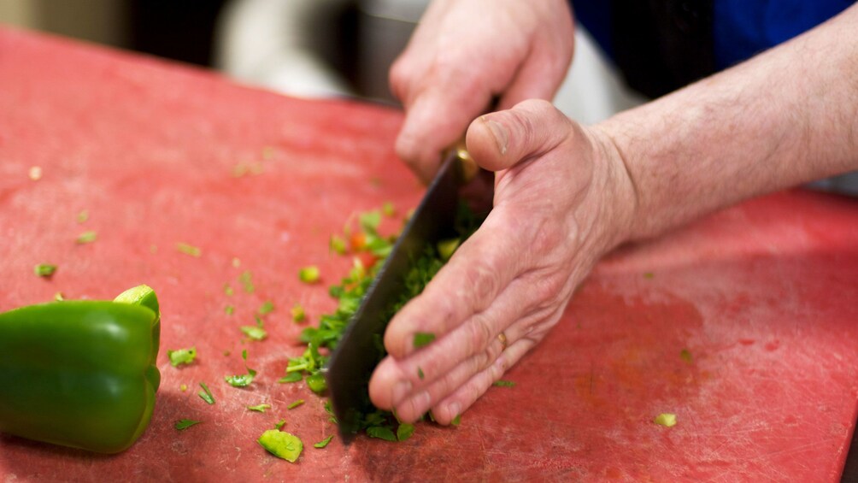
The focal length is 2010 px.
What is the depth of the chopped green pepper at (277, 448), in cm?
95.6
